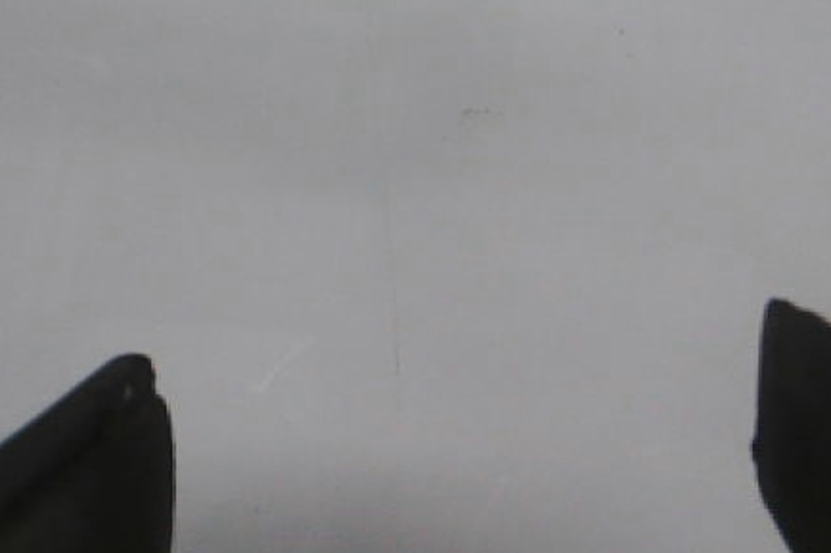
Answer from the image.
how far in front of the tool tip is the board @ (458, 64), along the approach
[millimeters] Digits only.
197
